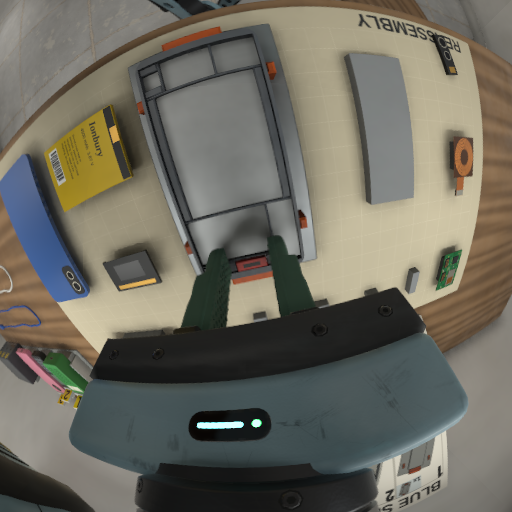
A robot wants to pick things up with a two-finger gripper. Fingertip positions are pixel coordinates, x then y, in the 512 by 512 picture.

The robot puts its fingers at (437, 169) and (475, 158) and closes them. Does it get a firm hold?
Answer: Yes

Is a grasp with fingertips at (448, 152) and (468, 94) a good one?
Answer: No

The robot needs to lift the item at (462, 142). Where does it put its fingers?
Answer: [[433, 177], [476, 138]]

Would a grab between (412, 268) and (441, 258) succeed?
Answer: No

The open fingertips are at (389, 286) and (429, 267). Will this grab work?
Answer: Yes

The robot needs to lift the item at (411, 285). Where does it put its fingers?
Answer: [[399, 282], [420, 275]]

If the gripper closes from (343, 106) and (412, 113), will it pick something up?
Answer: Yes

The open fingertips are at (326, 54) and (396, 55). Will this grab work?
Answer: No

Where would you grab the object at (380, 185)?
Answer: [[346, 130], [415, 128]]

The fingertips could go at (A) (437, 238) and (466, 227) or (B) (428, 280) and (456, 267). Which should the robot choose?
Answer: B

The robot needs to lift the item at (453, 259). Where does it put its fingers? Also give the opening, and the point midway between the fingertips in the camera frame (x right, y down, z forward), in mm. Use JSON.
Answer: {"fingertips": [[423, 281], [463, 256]], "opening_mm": 75, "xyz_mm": [233, 15, 201]}

